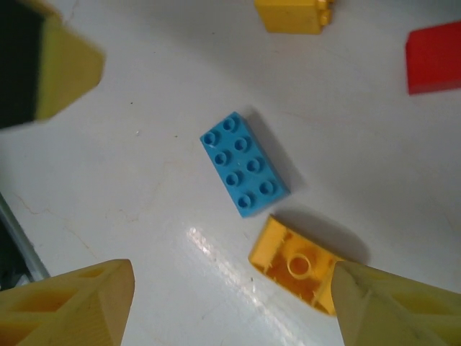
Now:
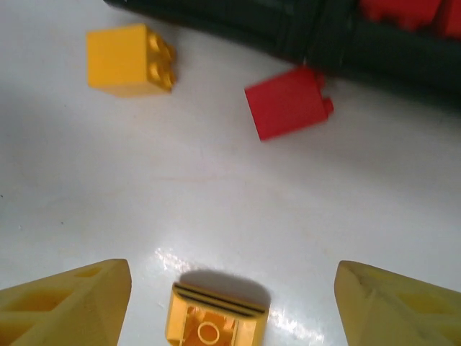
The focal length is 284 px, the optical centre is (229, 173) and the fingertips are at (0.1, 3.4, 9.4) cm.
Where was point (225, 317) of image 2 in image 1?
[322, 253]
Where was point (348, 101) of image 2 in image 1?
out of view
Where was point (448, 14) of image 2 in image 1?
out of view
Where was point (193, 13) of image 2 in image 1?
out of view
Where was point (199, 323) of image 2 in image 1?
[292, 254]
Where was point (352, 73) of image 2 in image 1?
out of view
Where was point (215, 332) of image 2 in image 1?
[307, 267]
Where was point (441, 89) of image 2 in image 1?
out of view
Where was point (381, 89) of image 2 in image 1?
out of view
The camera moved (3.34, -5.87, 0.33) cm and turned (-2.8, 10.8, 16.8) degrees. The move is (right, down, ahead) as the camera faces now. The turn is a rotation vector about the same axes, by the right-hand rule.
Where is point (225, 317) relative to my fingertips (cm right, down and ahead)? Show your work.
Same point in image 1: (322, 253)
Lens distortion: small
With the camera's turn undone = (322, 253) rotated by (2.8, -10.8, -16.8) degrees = (281, 214)
Parallax in y = 214 - 317 = -103 px
Pixels from centre = 214 - 173 = 41 px
Depth = (focal length * move down - pixels from centre * move ahead) / parallax = (284 * (-5.87) - 41 * 0.33) / (-103) = (-1667.08 - 13.53) / (-103) = -1680.61 / (-103) = 16.3 cm
Right of the camera = (x - centre x) * depth / focal length = (225 - 229) * 16.3 / 284 = -0.2 cm
Down from the camera = (y - centre y) * depth / focal length = (317 - 173) * 16.3 / 284 = 8.3 cm
Offset = (right, down, depth) - fingertips = (-0.2, 8.3, 16.3) - (0.1, 3.4, 9.4) = (-0.3, 4.9, 6.9) cm
If I closed now, would that point be between the fingertips? no
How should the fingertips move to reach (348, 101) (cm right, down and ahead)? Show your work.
Same point in image 1: out of view, so can't triangulate
Depth ≈ 16.1 cm
Right of the camera = (x - centre x) * depth / focal length = (348 - 229) * 16.1 / 284 = 6.7 cm
Down from the camera = (y - centre y) * depth / focal length = (101 - 173) * 16.1 / 284 = -4.1 cm
Offset = (right, down, depth) - fingertips = (6.7, -4.1, 16.1) - (0.1, 3.4, 9.4) = (6.6, -7.5, 6.7) cm
If I closed now, would that point be between the fingertips? no
